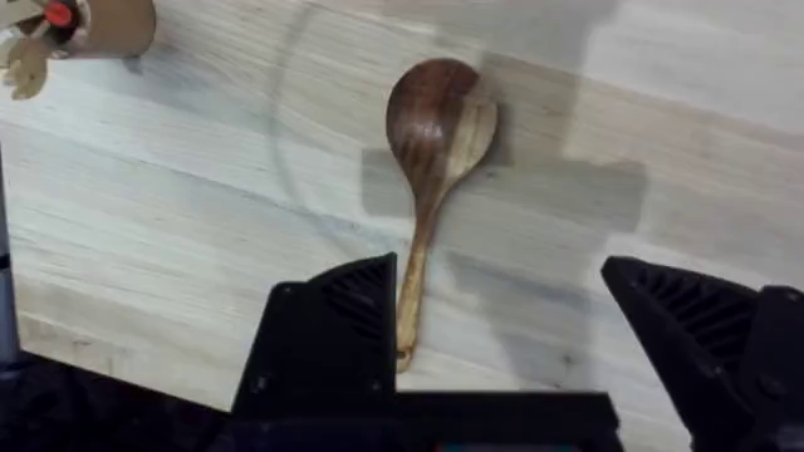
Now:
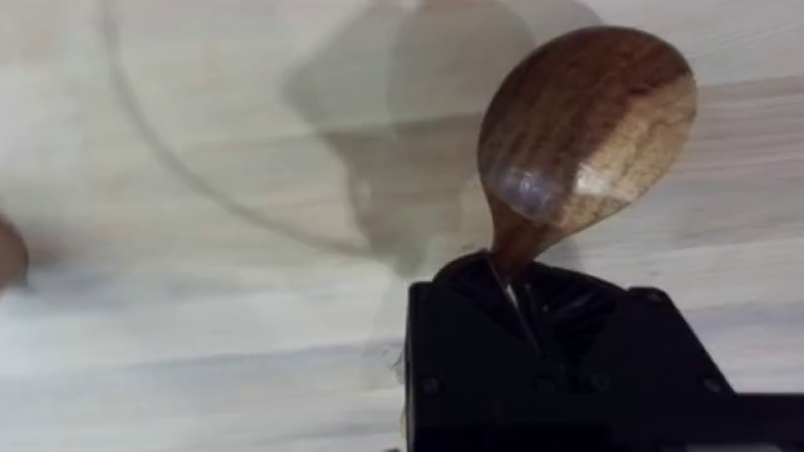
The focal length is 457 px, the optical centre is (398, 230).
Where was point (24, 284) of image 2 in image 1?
[135, 61]
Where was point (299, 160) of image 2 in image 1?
[407, 47]
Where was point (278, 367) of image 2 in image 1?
[297, 226]
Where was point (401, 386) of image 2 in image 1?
hidden
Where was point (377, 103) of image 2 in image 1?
[485, 27]
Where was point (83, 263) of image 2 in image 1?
[195, 63]
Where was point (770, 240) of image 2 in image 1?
[732, 271]
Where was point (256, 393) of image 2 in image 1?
[266, 245]
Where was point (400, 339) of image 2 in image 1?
[408, 242]
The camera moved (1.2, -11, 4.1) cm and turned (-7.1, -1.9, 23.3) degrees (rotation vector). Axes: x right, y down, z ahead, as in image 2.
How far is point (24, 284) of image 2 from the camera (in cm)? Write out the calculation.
In image 1: (135, 61)
Lens distortion: small
With the camera's turn undone = (135, 61) rotated by (7.1, 1.9, -23.3) degrees = (88, 119)
Parallax in y = 119 - 284 = -165 px
Pixels from centre = 119 - 230 = -111 px
Depth = (focal length · move down - pixels from centre · move ahead) / parallax = (457 · (-11) - (-111) · 4.1) / (-165) = (-5027 - (-455.1)) / (-165) = -4571.9 / (-165) = 27.7 cm
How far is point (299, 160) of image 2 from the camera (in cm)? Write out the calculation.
In image 1: (407, 47)
Lens distortion: small
With the camera's turn undone = (407, 47) rotated by (7.1, 1.9, -23.3) degrees = (334, -11)
Parallax in y = -11 - 160 = -171 px
Pixels from centre = -11 - 230 = -241 px
Depth = (focal length · move down - pixels from centre · move ahead) / parallax = (457 · (-11) - (-241) · 4.1) / (-171) = (-5027 - (-988.1)) / (-171) = -4038.9 / (-171) = 23.6 cm
